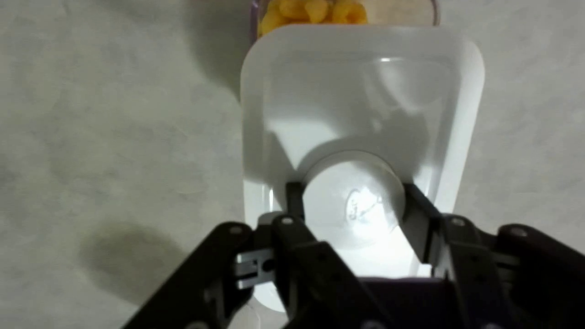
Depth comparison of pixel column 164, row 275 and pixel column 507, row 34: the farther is pixel column 164, row 275.
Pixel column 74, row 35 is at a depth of 31.7 cm.
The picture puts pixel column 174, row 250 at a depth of 41.6 cm.
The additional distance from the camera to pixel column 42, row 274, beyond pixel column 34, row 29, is 10.7 cm.
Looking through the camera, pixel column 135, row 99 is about 34.3 cm away.
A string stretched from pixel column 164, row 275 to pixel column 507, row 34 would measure 47.9 cm.
